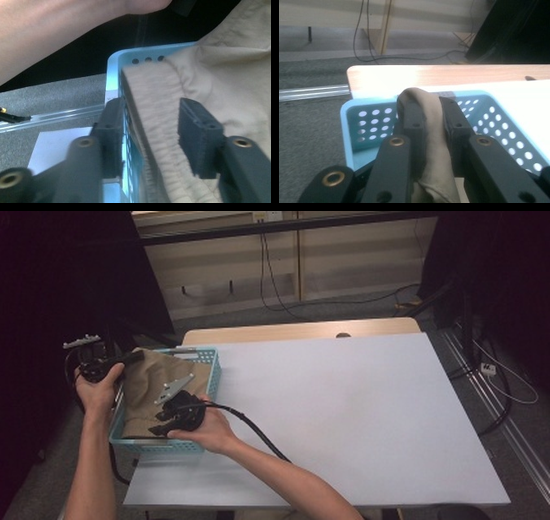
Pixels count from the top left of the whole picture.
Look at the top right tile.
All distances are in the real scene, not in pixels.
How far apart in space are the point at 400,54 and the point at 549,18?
114.0 centimetres

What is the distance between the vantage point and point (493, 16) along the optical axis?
1.387 meters

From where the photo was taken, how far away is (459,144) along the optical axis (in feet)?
0.265

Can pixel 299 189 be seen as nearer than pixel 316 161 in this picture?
Yes

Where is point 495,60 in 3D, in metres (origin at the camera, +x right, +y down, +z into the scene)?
(0.690, -0.351, 1.569)

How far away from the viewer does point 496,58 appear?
1562 mm

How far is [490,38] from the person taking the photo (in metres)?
1.504

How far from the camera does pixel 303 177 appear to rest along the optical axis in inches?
30.94

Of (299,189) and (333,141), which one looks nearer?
(299,189)

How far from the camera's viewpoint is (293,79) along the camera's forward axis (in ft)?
3.648

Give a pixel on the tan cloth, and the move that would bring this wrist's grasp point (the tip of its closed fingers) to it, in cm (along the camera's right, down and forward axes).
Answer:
(433, 140), offset (0.0, 1.2, -2.7)

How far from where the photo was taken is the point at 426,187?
75mm

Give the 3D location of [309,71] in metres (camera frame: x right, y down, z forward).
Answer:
(-0.689, -0.198, 1.190)

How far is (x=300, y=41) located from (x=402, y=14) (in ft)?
2.618

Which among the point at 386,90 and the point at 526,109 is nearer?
the point at 386,90

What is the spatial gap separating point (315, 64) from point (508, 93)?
1236 mm

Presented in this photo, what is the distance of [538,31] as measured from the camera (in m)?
1.359

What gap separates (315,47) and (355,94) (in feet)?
4.259
